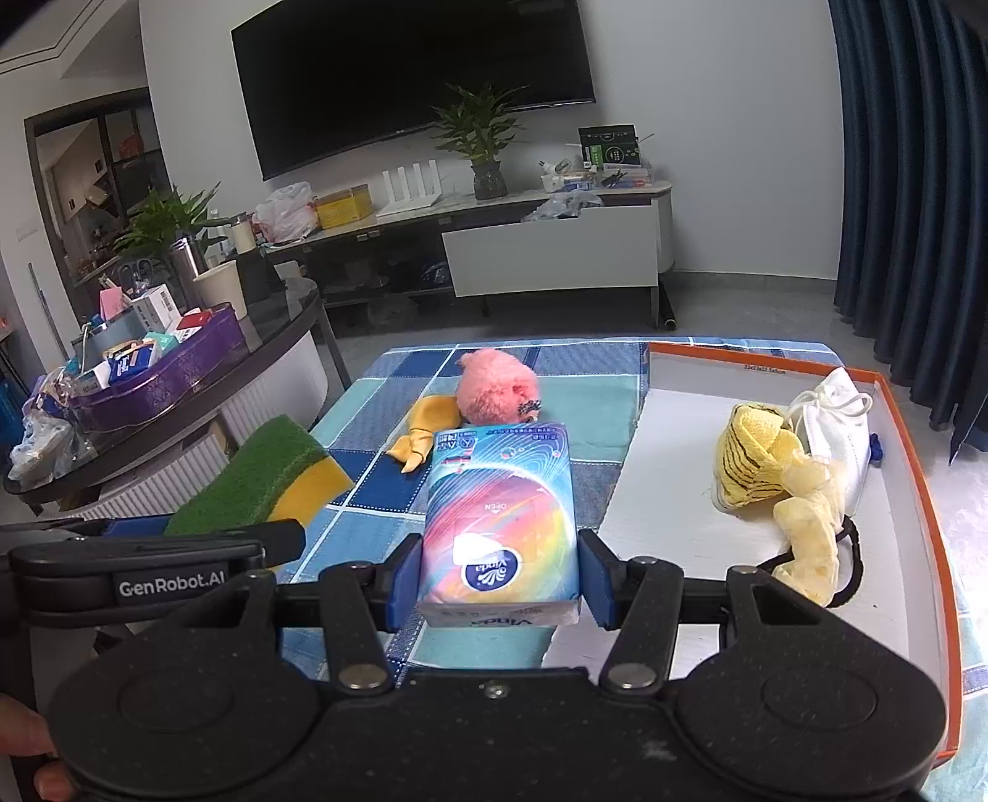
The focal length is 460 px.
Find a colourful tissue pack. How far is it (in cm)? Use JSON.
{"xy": [499, 519], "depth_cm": 13.5}
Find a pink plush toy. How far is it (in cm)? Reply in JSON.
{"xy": [496, 389], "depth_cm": 36.7}
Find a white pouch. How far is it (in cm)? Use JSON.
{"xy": [833, 420], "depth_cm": 26.2}
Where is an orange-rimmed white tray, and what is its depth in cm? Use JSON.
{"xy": [672, 395], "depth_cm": 41.1}
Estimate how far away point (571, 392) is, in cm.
45.3
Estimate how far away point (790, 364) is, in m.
0.348
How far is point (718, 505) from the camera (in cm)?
29.8
